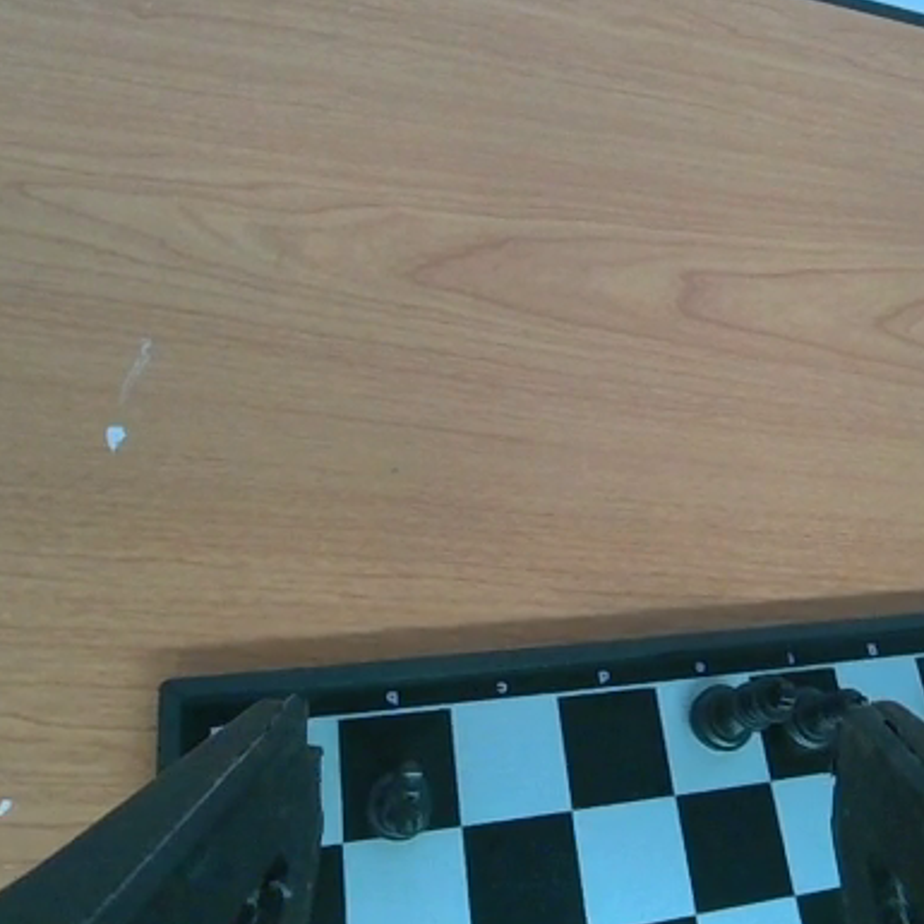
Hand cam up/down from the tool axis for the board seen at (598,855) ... Down.
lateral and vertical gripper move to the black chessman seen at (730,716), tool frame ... 1.8 in right, 4.9 in down.
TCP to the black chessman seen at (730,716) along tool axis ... 5.7 in.
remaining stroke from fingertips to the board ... 4.5 in.
